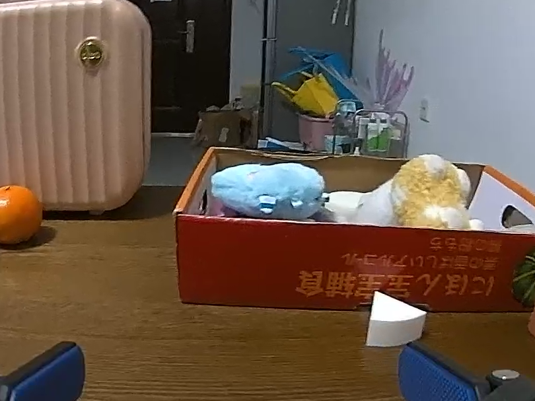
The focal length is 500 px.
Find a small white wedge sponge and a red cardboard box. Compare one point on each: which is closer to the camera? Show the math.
Small white wedge sponge: at (395, 322), depth ≈ 31.2 cm
Red cardboard box: at (345, 272), depth ≈ 34.6 cm
Compare the depths: 31.2 < 34.6
Answer: small white wedge sponge
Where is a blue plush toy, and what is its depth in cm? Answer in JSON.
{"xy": [269, 189], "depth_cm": 35.8}
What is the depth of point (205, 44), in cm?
456.4
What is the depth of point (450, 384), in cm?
10.8
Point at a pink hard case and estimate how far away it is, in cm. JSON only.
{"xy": [22, 100], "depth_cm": 46.6}
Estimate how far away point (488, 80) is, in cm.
135.5
